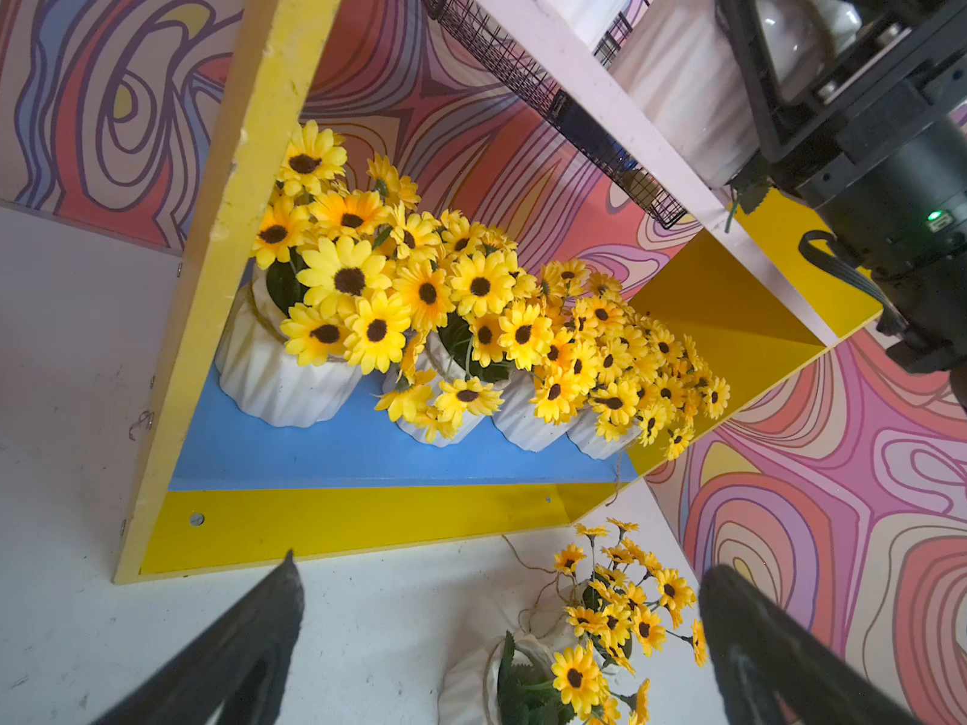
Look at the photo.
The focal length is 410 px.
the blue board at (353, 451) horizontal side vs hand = left
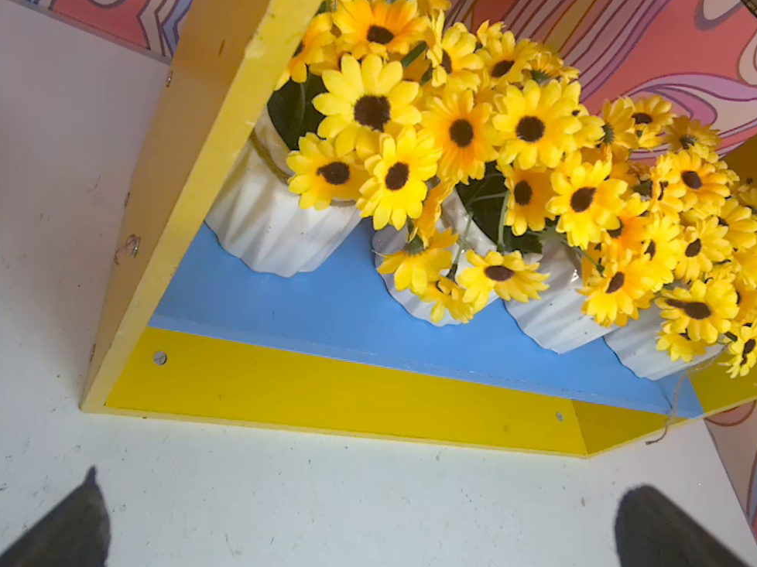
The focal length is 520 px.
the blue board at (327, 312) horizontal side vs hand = left
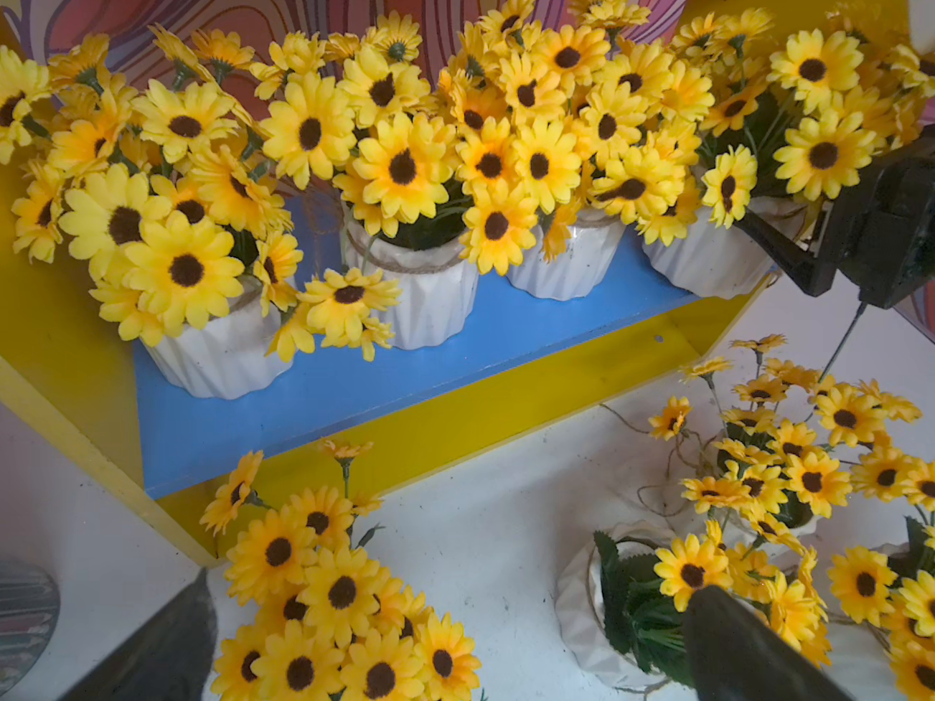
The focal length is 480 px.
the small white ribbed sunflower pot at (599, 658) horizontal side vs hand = right
